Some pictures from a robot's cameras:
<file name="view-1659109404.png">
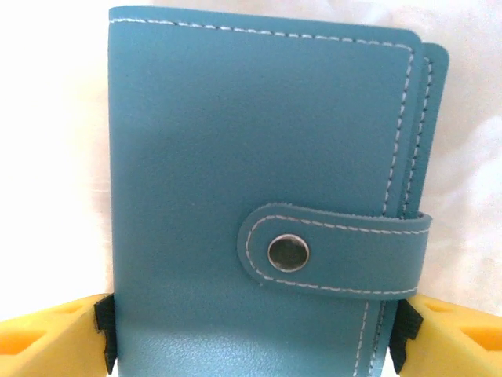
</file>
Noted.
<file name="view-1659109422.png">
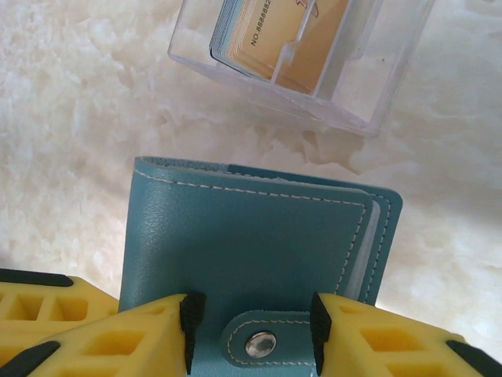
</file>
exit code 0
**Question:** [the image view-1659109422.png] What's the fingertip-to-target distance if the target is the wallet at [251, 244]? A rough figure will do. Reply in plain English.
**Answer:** Straight-line range from the fingertips to the wallet at [251, 244]: 0.02 meters.

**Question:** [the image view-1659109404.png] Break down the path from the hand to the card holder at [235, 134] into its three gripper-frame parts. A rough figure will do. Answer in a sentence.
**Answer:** The TCP reaches the card holder at [235, 134] after a tool-frame translation of 0.00 meters left, 0.05 meters up and 0.00 meters back.

